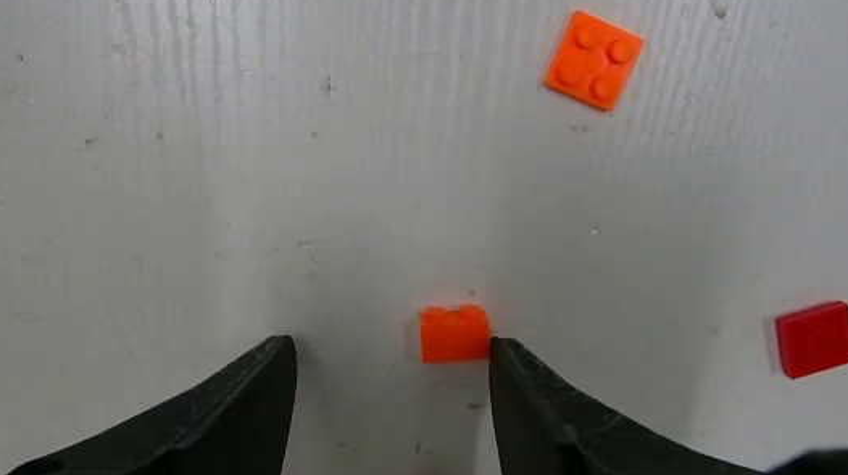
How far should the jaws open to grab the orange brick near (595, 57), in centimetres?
Around 1.6 cm.
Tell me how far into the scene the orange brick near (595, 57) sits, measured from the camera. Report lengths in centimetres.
Around 13.2 cm.
